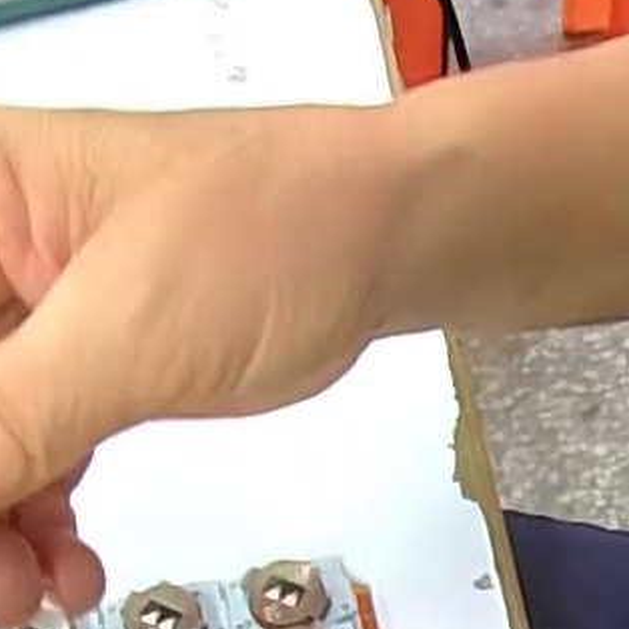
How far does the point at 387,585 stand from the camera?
272 mm

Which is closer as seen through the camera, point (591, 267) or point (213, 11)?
point (591, 267)

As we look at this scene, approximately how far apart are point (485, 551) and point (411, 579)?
2.0 centimetres

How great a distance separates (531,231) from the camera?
0.234m

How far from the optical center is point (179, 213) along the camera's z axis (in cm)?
18.0

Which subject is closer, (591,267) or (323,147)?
(323,147)

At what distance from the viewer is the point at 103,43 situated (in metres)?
0.417

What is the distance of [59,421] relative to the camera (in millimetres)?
175

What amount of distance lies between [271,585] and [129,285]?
0.117m

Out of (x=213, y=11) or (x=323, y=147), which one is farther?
(x=213, y=11)

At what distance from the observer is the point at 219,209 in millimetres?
182

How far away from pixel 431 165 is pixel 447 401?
11.0cm

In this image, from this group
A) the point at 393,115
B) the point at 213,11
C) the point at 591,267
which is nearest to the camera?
the point at 393,115

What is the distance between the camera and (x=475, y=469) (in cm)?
29.4

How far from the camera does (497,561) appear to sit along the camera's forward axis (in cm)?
27.6

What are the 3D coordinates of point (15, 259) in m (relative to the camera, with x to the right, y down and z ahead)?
(-0.048, -0.009, 0.187)

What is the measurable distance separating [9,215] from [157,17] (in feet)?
0.854

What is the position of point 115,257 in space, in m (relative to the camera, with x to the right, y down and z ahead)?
(-0.030, -0.008, 0.176)

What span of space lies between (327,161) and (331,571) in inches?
4.76

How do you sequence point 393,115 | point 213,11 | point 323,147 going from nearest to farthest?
point 323,147 → point 393,115 → point 213,11

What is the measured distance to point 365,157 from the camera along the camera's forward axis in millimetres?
195

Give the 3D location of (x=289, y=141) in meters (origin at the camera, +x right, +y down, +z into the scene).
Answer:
(-0.004, -0.028, 0.190)

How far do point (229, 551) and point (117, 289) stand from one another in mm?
122
